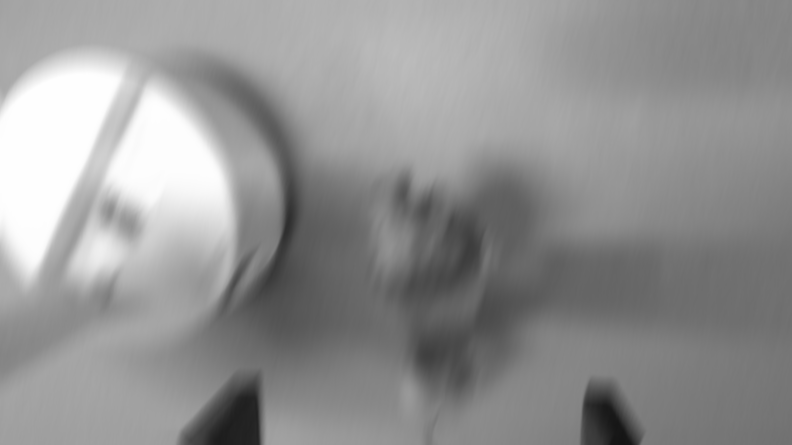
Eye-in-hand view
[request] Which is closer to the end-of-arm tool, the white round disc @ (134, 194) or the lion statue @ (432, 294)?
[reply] The lion statue
